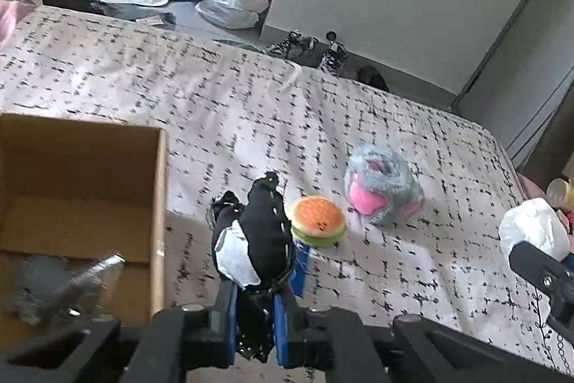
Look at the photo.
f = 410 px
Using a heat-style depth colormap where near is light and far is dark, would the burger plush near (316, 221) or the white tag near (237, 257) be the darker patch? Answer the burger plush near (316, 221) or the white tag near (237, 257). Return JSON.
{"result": "the burger plush"}
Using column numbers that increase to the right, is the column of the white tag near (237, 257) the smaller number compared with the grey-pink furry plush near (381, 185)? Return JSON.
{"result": "yes"}
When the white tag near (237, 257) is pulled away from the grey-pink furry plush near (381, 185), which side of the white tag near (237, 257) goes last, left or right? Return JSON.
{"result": "right"}
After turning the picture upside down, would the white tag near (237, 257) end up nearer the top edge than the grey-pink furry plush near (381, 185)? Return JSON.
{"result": "yes"}
